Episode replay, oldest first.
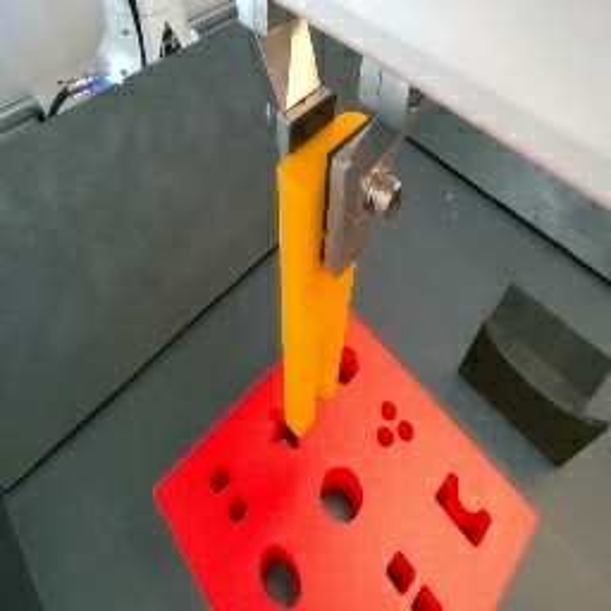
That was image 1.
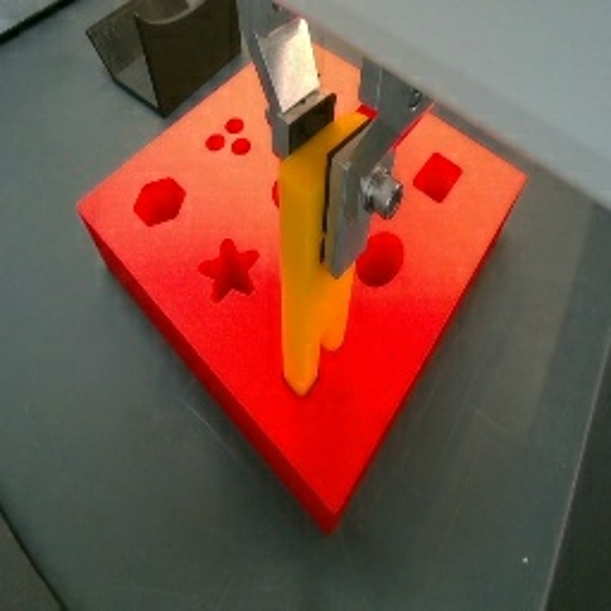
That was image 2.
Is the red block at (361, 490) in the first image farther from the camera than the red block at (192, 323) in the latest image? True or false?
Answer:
True.
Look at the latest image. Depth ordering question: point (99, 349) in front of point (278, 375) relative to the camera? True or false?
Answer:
False.
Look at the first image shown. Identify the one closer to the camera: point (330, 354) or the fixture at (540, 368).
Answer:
Point (330, 354).
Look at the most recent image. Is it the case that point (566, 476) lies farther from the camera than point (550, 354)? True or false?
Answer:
False.
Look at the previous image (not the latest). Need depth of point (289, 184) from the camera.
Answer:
0.120 m.
